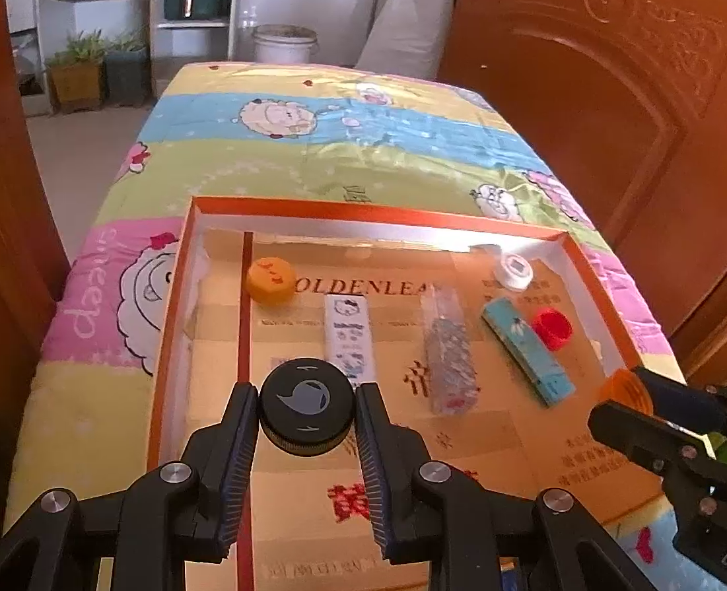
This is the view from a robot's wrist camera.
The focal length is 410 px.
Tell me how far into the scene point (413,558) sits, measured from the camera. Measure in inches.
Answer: 2.7 in.
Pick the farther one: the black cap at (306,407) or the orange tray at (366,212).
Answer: The orange tray.
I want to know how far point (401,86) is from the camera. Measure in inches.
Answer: 22.1 in.
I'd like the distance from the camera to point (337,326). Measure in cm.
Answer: 22.3 cm.
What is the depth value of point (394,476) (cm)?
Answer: 8.2 cm.
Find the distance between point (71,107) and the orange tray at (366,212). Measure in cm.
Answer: 176.6 cm.
